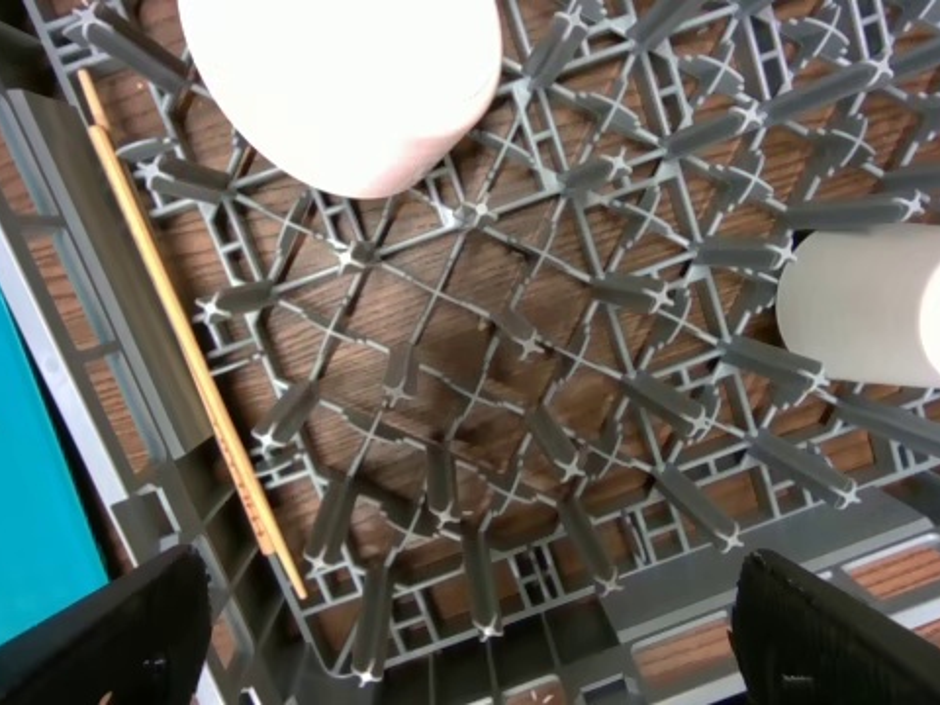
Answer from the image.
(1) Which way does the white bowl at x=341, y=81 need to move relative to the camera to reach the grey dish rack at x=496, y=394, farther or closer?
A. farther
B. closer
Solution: A
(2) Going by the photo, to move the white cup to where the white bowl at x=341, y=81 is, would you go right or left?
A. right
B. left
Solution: B
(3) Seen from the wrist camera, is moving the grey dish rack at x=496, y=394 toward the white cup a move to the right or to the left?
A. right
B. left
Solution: A
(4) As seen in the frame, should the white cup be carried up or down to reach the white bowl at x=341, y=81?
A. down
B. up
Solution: B
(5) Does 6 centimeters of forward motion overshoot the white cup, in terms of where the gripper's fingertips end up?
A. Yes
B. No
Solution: B
